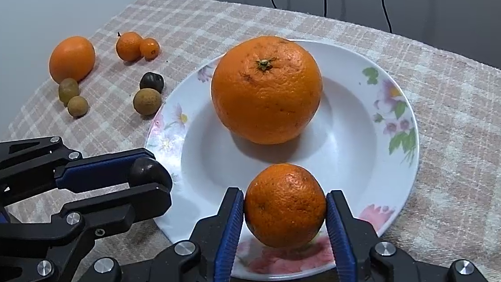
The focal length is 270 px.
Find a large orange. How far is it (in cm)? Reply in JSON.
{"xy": [266, 89], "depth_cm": 15.2}
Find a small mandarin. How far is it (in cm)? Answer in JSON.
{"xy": [285, 205], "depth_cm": 10.5}
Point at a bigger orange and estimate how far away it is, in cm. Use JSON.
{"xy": [72, 58], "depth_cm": 27.4}
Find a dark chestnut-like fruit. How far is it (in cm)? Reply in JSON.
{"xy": [146, 170], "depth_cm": 12.0}
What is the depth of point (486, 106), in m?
0.188
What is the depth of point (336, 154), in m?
0.178
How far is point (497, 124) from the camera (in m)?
0.176
